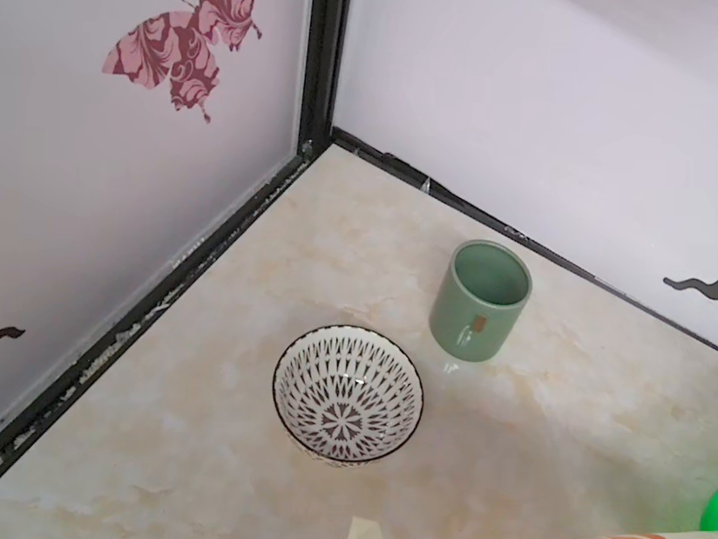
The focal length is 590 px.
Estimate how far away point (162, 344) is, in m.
0.478
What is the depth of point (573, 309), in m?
0.654
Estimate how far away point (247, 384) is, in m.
0.481
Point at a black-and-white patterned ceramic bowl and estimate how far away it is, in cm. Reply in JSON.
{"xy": [348, 385], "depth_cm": 48.6}
